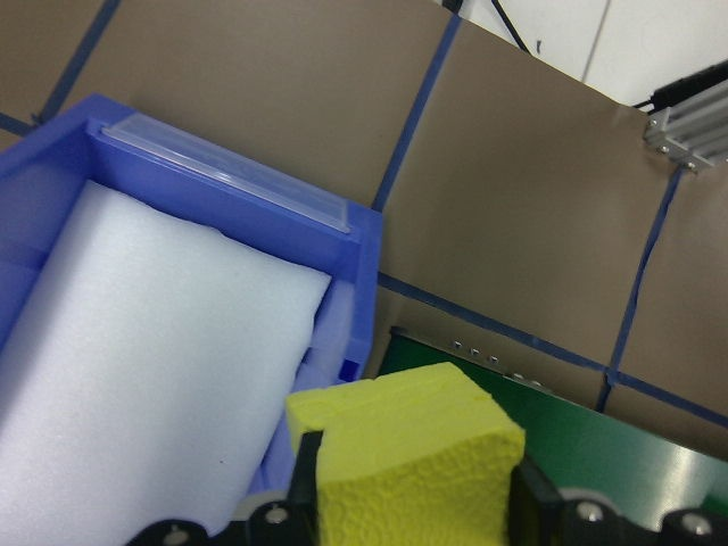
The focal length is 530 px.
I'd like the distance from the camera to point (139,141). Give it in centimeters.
30.7 centimeters
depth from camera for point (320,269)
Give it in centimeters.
36.5 centimeters
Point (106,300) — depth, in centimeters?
32.5 centimeters
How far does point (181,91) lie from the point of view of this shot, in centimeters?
38.4 centimeters
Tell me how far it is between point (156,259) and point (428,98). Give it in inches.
9.7 inches
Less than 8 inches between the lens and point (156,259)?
nope
